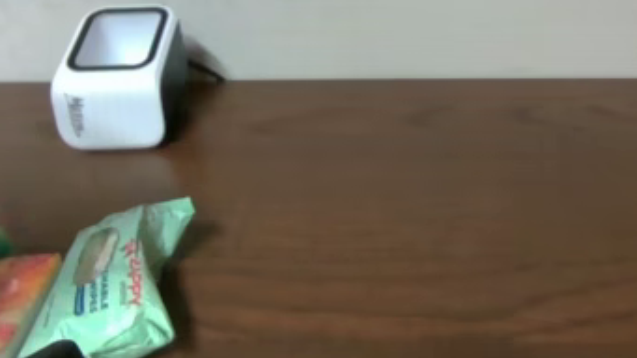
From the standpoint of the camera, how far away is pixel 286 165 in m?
0.481

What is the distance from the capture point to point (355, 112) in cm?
55.0

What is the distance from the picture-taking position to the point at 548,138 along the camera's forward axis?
48.2 cm

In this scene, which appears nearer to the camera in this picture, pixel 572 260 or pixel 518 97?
pixel 572 260

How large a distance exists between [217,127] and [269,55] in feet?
0.373

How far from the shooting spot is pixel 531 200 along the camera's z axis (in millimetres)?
412

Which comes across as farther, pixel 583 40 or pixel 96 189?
pixel 583 40

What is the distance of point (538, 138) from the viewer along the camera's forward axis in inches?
19.01

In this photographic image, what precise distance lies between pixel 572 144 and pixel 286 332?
287 millimetres

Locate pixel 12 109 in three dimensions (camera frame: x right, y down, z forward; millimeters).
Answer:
(-290, -67, 614)

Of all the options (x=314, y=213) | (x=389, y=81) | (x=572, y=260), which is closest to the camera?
(x=572, y=260)

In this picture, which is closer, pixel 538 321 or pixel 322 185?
pixel 538 321

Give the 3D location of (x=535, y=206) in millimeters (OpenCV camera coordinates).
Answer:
(150, 19, 405)

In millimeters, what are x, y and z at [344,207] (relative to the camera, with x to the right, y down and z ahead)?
(19, 20, 423)

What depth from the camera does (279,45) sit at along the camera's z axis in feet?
2.001

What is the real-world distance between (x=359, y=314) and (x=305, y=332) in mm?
31

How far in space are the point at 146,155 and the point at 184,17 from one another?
17.0 cm

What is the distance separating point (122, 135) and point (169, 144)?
0.124ft

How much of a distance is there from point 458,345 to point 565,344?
5.5 cm

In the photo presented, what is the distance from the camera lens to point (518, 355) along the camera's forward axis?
0.299 meters

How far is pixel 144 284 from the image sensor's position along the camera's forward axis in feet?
1.035

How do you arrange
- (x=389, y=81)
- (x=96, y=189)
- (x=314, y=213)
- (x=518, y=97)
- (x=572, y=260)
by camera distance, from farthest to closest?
(x=389, y=81) > (x=518, y=97) > (x=96, y=189) > (x=314, y=213) > (x=572, y=260)

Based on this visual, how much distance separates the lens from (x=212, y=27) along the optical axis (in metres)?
0.609
